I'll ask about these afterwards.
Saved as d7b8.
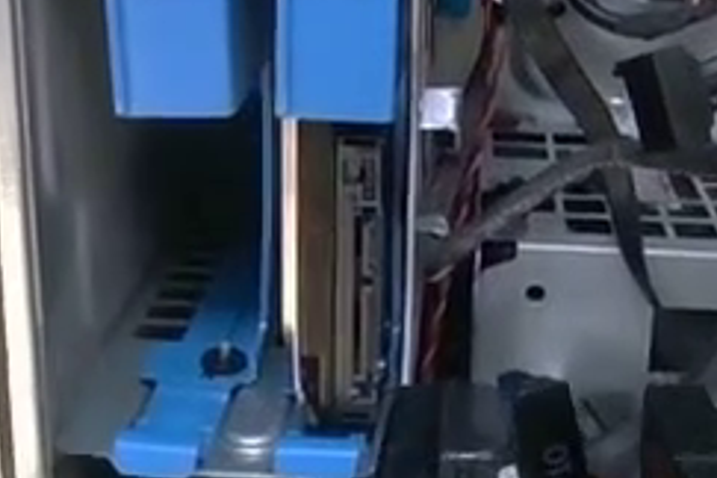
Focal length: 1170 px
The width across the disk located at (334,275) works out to 16 mm.
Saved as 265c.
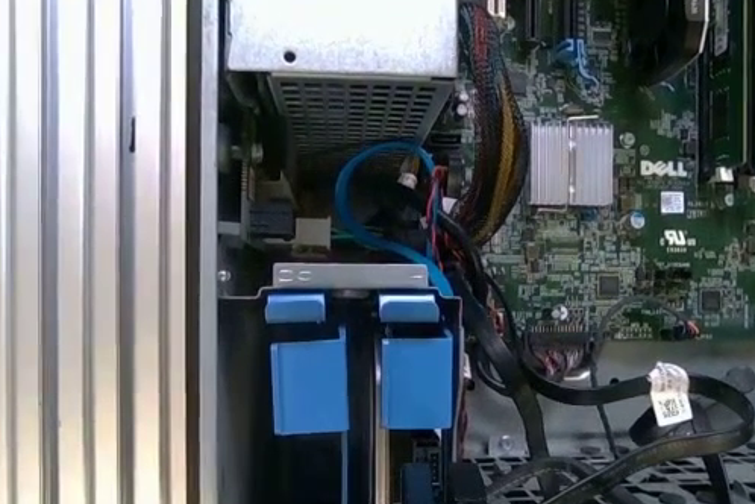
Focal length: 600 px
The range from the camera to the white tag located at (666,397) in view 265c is 206 mm.
